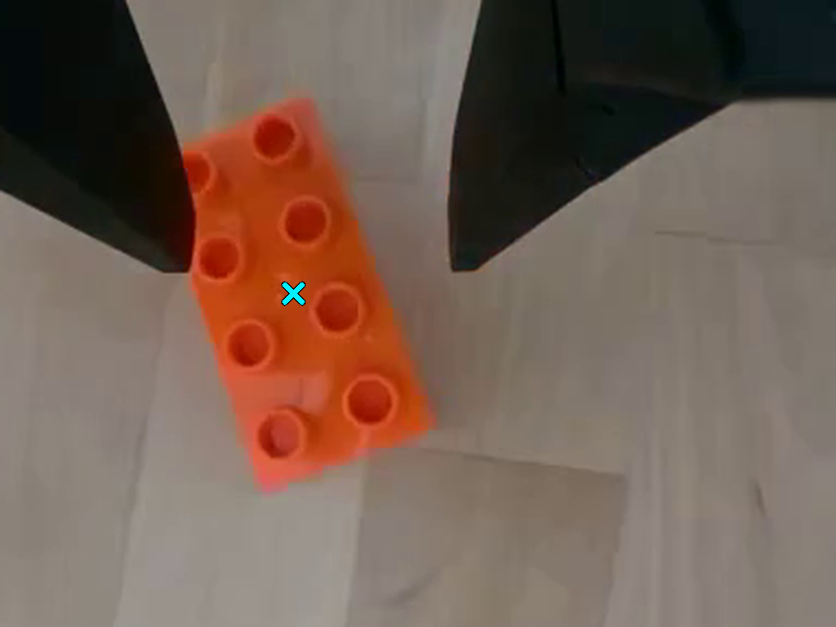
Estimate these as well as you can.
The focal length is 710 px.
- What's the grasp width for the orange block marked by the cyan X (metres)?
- 0.032 m.
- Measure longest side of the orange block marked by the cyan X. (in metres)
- 0.063 m.
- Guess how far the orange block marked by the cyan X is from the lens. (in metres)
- 0.124 m.
